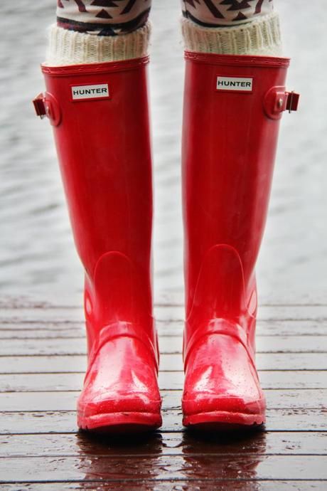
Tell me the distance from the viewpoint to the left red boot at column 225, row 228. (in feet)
5.3
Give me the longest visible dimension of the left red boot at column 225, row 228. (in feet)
1.4
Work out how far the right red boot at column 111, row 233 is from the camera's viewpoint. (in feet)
5.3
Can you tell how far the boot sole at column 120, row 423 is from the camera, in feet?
5.0
